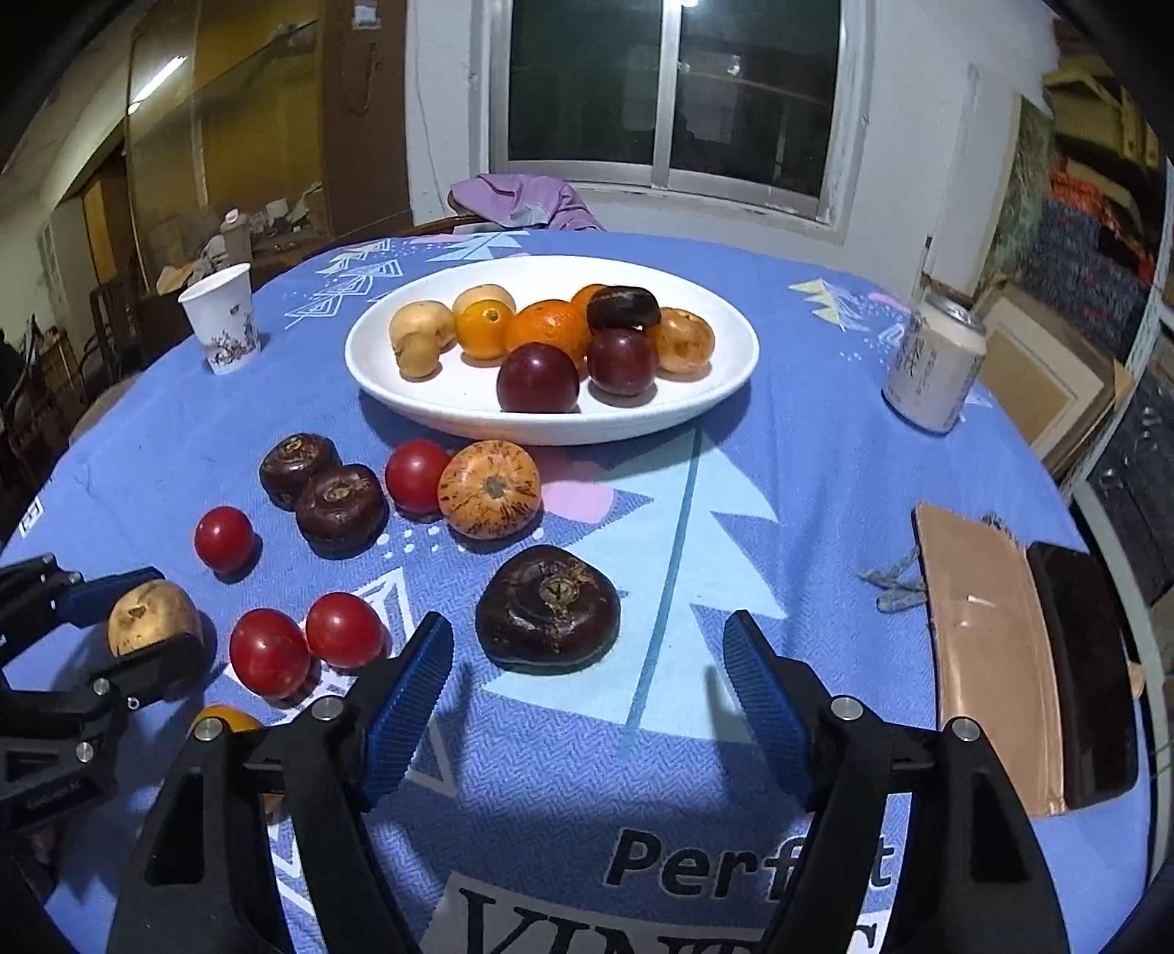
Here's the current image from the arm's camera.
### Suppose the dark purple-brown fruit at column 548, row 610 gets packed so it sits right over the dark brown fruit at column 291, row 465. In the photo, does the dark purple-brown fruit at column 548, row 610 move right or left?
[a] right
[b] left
[b] left

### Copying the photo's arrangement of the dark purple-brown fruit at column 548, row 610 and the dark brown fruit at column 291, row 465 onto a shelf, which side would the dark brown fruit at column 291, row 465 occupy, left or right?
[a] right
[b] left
[b] left

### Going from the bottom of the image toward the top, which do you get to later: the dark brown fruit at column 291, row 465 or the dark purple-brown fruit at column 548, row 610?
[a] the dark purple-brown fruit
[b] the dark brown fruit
[b] the dark brown fruit

